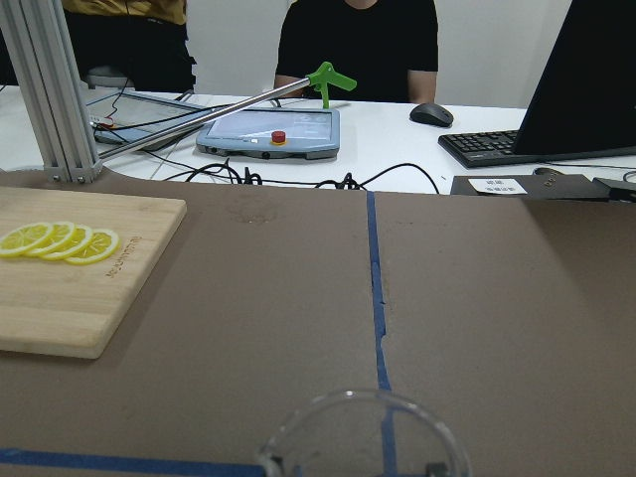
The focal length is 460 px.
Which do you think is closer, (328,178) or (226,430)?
(226,430)

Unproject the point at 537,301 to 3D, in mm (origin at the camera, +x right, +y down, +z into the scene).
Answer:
(219, 65, 462)

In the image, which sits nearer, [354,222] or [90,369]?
[90,369]

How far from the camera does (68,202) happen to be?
1.803ft

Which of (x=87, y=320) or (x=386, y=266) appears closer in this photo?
(x=87, y=320)

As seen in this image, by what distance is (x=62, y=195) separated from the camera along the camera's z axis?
562 mm

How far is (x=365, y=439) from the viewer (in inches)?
12.59

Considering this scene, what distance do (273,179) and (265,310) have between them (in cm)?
47.0

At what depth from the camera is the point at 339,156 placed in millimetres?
962

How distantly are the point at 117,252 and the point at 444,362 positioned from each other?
338 mm

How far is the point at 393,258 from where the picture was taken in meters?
0.511

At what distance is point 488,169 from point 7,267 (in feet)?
2.735

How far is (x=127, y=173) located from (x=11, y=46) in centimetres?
36.9

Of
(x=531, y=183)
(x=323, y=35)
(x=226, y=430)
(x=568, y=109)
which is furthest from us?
(x=323, y=35)

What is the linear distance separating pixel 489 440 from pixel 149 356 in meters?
0.277

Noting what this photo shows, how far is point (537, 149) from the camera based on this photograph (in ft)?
2.187

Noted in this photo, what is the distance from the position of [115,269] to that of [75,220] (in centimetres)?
11.4

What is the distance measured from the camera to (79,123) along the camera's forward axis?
0.568m

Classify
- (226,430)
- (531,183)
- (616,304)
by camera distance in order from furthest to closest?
(531,183) → (616,304) → (226,430)

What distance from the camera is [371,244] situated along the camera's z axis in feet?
1.749

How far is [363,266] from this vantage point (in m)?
0.498

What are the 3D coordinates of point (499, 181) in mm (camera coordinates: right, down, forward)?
(294, -91, 749)

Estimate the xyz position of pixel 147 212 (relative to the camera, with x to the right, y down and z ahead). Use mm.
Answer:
(-201, -29, 538)
